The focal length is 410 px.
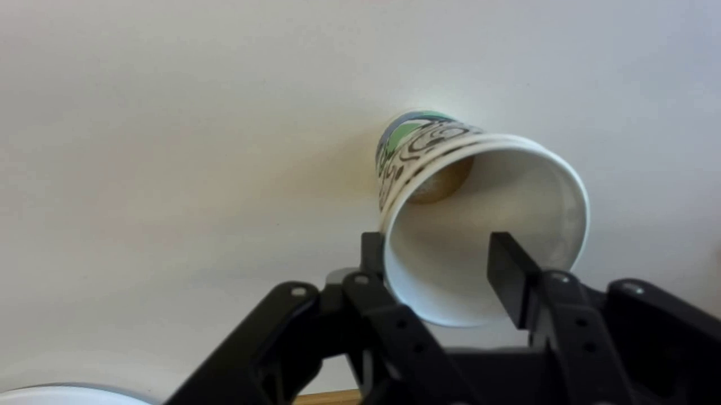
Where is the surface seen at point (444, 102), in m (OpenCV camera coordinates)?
(0.054, -0.067, 0.272)

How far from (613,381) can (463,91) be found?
222 millimetres

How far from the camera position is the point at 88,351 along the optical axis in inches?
12.85

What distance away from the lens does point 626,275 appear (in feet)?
1.16

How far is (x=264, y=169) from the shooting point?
0.912ft

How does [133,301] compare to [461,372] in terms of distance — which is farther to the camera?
[133,301]

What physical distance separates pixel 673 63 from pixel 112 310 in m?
0.43

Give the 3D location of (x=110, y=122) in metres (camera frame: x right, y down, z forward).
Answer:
(-0.155, -0.051, 0.255)

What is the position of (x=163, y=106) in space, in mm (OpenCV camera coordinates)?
(-122, -61, 254)

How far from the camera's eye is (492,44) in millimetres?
259

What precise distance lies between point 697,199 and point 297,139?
0.32 meters

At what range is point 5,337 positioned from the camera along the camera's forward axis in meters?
0.31

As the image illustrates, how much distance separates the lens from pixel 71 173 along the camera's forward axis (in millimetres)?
266

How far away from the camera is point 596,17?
0.848 feet

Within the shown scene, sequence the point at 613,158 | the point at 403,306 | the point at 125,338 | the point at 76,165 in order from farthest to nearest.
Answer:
the point at 125,338
the point at 613,158
the point at 76,165
the point at 403,306

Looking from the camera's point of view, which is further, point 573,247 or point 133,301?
point 133,301

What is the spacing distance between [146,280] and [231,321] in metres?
0.07

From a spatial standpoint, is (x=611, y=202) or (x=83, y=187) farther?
(x=611, y=202)

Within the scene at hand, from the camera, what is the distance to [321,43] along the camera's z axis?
0.25 m

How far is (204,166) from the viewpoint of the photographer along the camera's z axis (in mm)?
273

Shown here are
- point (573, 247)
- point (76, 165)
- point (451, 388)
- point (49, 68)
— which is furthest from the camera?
point (76, 165)

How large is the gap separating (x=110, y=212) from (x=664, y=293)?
0.30 metres

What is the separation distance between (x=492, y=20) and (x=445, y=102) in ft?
0.18
